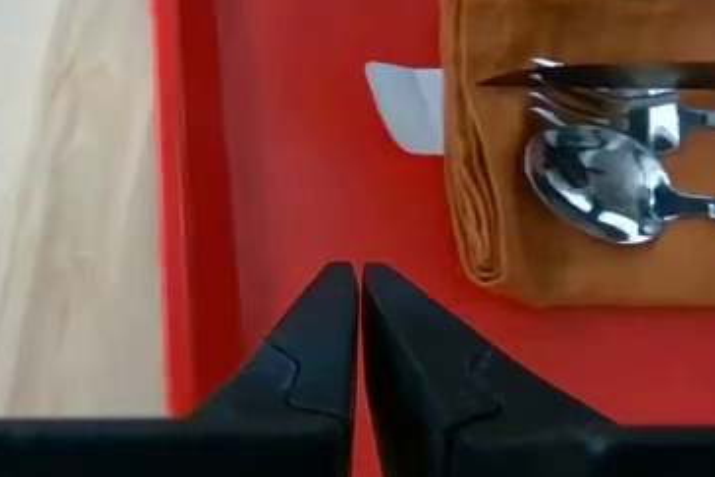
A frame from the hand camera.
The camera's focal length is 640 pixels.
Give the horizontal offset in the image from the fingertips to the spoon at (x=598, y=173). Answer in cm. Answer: Right 8.8 centimetres.
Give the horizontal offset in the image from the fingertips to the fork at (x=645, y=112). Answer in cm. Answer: Right 11.0 centimetres.
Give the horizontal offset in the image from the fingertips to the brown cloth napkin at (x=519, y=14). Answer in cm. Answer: Right 6.6 centimetres.
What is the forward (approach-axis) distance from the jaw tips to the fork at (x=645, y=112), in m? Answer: 0.126 metres.
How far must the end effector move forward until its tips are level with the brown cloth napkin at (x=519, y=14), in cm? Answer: 14.1 centimetres.
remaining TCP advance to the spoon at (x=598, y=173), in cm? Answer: 10.7 centimetres.
